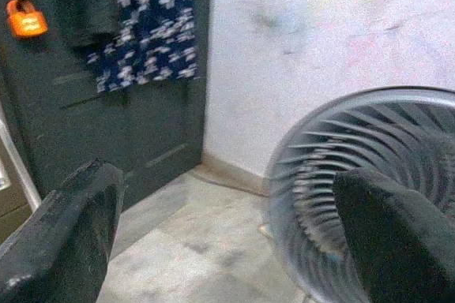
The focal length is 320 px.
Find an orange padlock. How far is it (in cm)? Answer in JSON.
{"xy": [23, 17], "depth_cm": 73.2}
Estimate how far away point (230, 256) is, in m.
1.099
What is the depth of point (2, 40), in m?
0.745
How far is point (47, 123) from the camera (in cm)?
89.2
